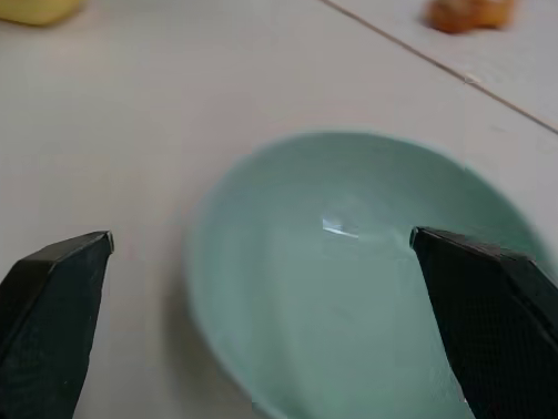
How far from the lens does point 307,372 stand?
0.564ft

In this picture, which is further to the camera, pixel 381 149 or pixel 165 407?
pixel 381 149

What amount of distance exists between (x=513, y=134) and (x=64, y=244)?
0.311 meters

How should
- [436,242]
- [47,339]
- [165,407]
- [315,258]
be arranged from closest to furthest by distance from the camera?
1. [47,339]
2. [436,242]
3. [165,407]
4. [315,258]

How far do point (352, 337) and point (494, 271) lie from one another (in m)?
0.118

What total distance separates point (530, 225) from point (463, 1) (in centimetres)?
29.1

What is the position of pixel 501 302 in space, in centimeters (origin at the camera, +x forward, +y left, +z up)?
(7.3, -3.6, -1.5)

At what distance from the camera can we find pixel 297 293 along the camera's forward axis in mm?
194

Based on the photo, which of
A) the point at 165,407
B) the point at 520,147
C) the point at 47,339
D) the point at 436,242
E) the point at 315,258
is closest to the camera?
the point at 47,339

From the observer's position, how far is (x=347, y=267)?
204 millimetres

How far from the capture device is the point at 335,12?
392 millimetres

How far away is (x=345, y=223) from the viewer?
0.703ft

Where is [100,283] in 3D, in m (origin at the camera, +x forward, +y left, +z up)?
(0.093, 0.039, -0.016)

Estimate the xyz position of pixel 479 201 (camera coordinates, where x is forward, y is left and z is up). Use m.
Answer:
(0.201, -0.089, 0.004)

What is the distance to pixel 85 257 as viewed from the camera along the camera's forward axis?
84 millimetres

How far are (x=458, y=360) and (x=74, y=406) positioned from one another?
0.072m

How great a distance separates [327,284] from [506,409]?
126mm

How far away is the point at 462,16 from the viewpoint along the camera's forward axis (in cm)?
39.6

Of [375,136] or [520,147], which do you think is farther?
[520,147]

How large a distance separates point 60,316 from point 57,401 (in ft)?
0.044

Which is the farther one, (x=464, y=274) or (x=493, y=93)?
(x=493, y=93)

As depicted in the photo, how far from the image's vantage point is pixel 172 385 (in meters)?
0.161

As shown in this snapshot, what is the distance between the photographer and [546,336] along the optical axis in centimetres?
6.5
